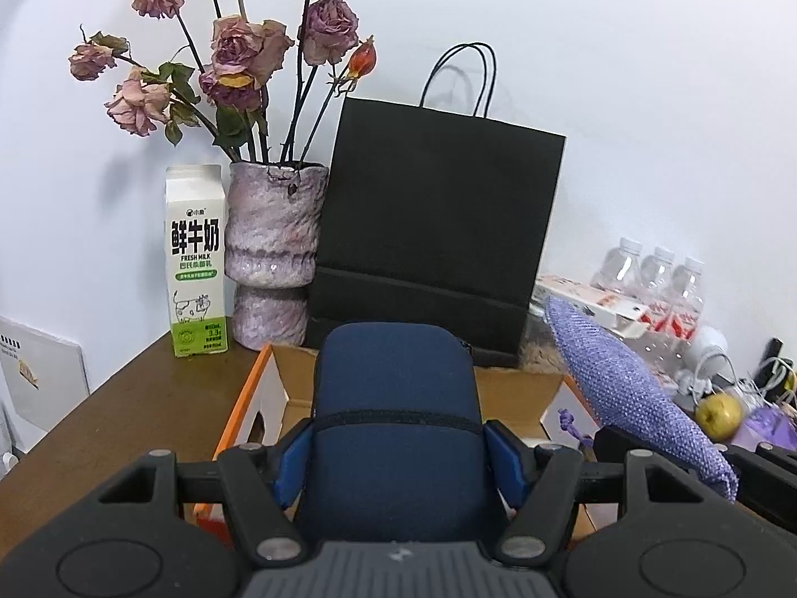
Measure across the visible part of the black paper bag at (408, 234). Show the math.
True span ≈ 25.0 cm
Endpoints: (321, 218), (538, 259)
Span in the image = √((538 − 321)² + (259 − 218)²) = 221 px
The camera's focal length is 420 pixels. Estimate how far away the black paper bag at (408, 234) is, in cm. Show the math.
Depth = focal length × true span ÷ span in the image = 420 × 25.0 ÷ 221 = 47.5 cm
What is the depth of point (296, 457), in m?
0.119
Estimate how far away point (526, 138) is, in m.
0.404
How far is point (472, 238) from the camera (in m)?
0.452
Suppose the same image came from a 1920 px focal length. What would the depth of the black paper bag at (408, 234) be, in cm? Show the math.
Depth = focal length × true span ÷ span in the image = 1920 × 25.0 ÷ 221 = 217.2 cm
